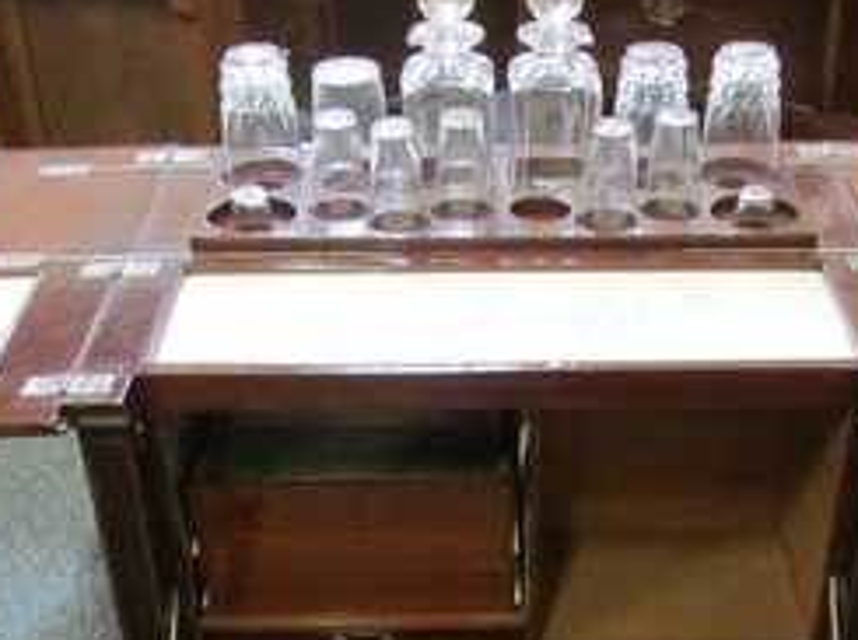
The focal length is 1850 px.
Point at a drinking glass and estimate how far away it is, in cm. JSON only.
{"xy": [257, 113], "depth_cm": 174.0}
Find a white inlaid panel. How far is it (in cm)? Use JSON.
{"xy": [502, 320], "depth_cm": 155.2}
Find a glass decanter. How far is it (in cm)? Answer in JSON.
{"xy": [555, 85], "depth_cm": 170.5}
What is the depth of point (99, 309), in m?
1.567
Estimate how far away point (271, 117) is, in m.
1.745
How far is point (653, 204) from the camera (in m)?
1.694
